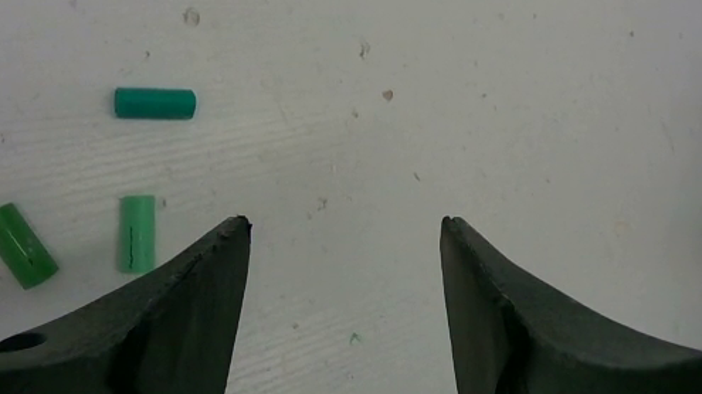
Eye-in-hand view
Question: side-to-side offset of the mid-green cap at pixel 3,226 from fingertips
Report lengths in centimetres. Number only. Positive means right.
Answer: -12.5

Question: Along the approach direction, how far is the dark green cap at pixel 134,102 past the fingertips? Report lengths in centimetres. Number only.
Answer: 7.6

Question: How far should the hand move laterally to line up with the teal cap at pixel 136,209? Report lengths in centimetres. Number only. Use signs: + is right.
Answer: -9.0

